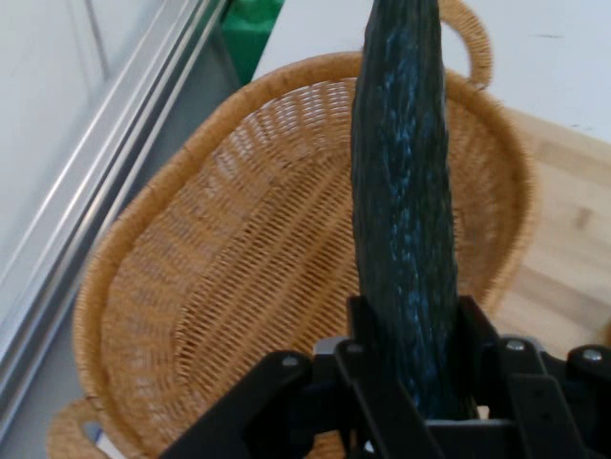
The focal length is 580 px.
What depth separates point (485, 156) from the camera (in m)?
0.451

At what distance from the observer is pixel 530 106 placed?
21.01 inches

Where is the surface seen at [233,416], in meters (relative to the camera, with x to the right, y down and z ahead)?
(-0.014, 0.036, 0.111)

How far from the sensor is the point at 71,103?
2.101 ft

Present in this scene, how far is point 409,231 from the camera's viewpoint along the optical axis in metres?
0.160

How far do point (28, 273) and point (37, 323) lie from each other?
5.1cm

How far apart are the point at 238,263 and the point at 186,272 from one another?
0.043m

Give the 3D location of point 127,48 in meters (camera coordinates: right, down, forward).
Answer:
(-0.220, -0.222, 0.717)

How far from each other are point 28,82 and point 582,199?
52.6cm

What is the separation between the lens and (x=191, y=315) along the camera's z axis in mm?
457

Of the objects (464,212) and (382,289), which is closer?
(382,289)

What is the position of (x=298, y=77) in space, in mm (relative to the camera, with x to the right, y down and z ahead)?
(-7, -131, 500)

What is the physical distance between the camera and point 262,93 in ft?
1.623

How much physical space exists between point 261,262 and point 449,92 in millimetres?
204

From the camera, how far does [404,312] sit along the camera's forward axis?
15.9 centimetres

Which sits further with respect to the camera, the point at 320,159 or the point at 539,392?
the point at 320,159

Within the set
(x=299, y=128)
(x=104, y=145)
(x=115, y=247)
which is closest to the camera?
(x=115, y=247)

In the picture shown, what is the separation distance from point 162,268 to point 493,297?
0.247 m

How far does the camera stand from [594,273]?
16.85 inches

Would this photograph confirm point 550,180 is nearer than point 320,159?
Yes

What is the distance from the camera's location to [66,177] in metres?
0.609

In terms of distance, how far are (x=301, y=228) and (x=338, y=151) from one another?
8.5cm

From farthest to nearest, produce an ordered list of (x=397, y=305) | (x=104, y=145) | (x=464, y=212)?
(x=104, y=145)
(x=464, y=212)
(x=397, y=305)
